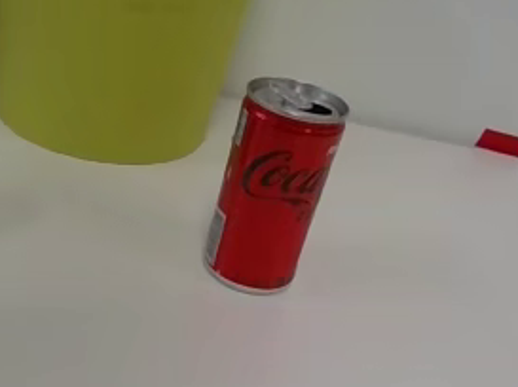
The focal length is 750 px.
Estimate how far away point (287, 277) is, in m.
0.404
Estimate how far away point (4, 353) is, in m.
0.326
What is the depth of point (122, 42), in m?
0.450
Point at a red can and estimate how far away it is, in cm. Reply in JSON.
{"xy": [283, 145], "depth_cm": 35.3}
